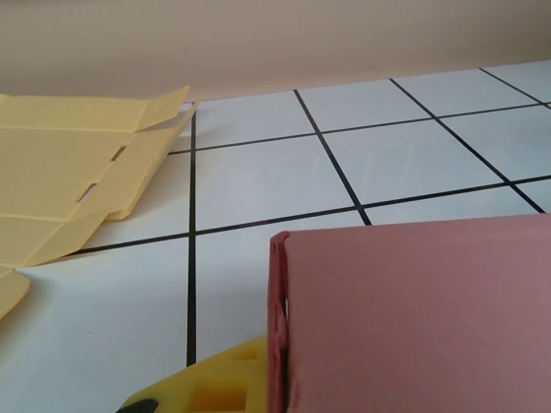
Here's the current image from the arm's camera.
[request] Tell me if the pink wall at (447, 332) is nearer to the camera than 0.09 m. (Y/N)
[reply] Y
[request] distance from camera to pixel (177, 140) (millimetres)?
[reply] It's roughly 321 mm from the lens.
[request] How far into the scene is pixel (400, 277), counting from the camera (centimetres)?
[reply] Close to 7.2 cm.
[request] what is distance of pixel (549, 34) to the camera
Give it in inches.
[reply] 17.0 in, roughly.
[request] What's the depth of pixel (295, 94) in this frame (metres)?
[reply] Roughly 0.381 m.
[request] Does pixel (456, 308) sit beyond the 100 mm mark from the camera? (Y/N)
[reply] N
